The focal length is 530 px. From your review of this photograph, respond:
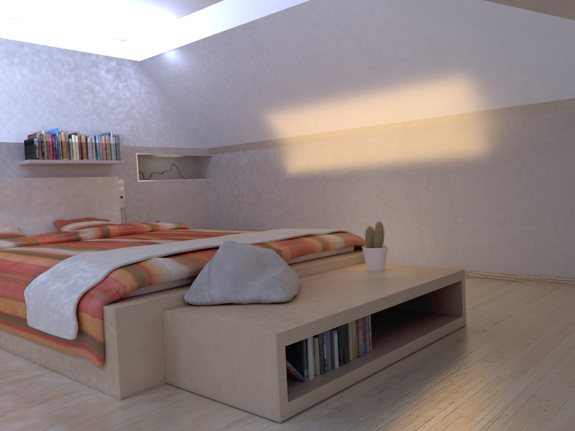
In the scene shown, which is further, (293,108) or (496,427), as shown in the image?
(293,108)

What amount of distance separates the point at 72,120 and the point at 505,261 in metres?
4.03

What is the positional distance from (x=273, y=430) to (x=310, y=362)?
34cm

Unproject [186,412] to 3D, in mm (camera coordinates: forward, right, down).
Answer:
(1907, -361, 707)

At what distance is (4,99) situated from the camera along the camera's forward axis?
459 centimetres

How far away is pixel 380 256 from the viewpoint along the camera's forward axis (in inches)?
115

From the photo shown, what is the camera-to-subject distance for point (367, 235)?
299 cm

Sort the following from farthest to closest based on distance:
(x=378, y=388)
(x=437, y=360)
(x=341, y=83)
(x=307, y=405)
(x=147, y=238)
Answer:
(x=341, y=83)
(x=147, y=238)
(x=437, y=360)
(x=378, y=388)
(x=307, y=405)

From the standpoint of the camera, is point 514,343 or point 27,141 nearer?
point 514,343

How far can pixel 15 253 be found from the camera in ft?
9.90

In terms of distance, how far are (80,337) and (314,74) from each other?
317cm

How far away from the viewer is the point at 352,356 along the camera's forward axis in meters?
2.23

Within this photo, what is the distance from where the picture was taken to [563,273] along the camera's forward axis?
3842mm

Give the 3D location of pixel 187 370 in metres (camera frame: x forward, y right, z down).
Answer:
(2.10, -0.40, 0.61)

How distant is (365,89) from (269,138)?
1.42 meters

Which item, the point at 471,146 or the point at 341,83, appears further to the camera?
the point at 341,83

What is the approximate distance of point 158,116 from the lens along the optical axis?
576cm

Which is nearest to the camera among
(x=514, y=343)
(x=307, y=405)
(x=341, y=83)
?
(x=307, y=405)

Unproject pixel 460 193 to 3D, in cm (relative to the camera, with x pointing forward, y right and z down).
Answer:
(431, 140, -18)

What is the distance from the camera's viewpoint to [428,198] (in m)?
4.50

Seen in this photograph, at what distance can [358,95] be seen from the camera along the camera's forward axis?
454 centimetres

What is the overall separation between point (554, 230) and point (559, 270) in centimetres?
29

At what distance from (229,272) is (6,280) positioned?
1253 millimetres
